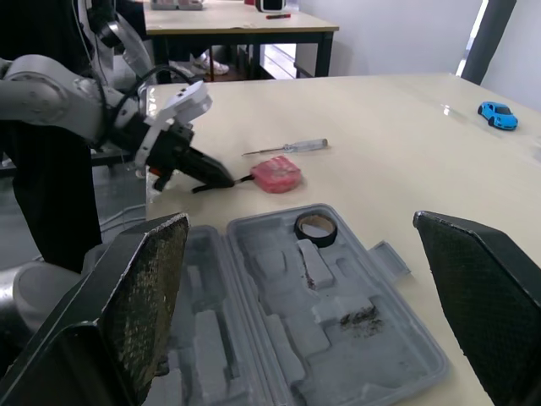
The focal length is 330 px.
Tell me the distance between the camera and the spot at pixel x=355, y=381. Use centimetres. -> It's 22.7 cm away.
Which is closest to the camera between the spot at pixel x=512, y=339 and the spot at pixel x=257, y=275? -> The spot at pixel x=512, y=339 is nearer the lens.
Let me know the depth of the spot at pixel x=79, y=124. Use centimetres. -> That's 34.9 cm.
Estimate how far from the lens the spot at pixel x=337, y=359 is. Use centimetres. -> 23.9 cm.
Can you tell how far the spot at pixel x=19, y=316 is from the camera? Use centimetres. -> The spot at pixel x=19, y=316 sits about 32.5 cm away.
Estimate the camera's range to the spot at pixel x=262, y=373. Use centimetres. -> The camera is 22.3 cm from the spot at pixel x=262, y=373.
Find the real distance, not the image one, between the spot at pixel x=79, y=124 and the spot at pixel x=512, y=339. Use centimetres. -> 39.5 cm or so.
